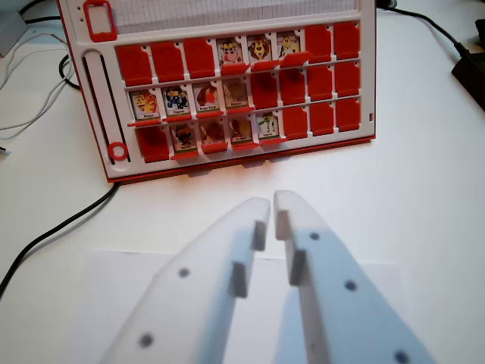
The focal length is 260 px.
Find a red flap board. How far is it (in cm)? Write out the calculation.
Pixel: (167, 56)
Endpoints: (153, 63), (181, 59)
Size in the image = √((181 − 153)² + (63 − 59)²) = 28 px
Physical size ≈ 2.7 cm
Depth = focal length × physical size / size in the image = 260 × 2.7 / 28 = 25.1 cm
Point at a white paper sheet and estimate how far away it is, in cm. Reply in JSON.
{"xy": [117, 277], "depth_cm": 24.2}
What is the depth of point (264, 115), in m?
0.293
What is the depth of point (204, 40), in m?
0.258
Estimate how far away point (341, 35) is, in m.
0.277
